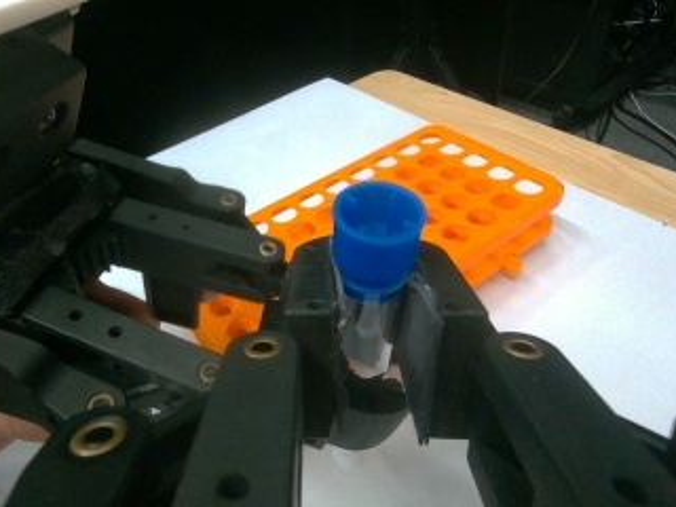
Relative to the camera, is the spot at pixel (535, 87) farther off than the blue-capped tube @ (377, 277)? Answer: Yep
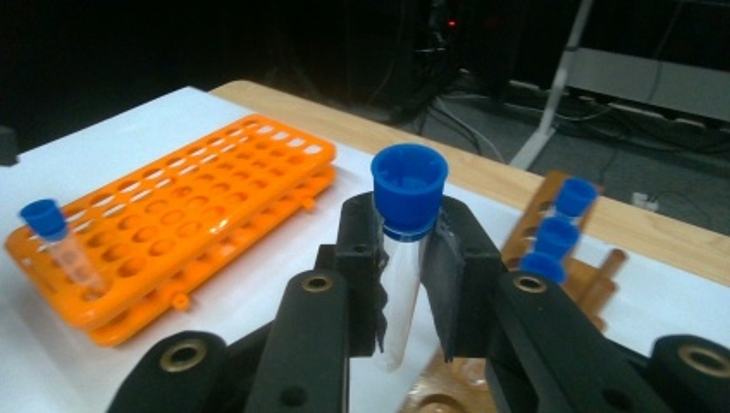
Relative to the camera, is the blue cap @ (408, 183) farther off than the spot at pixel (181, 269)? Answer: Nope
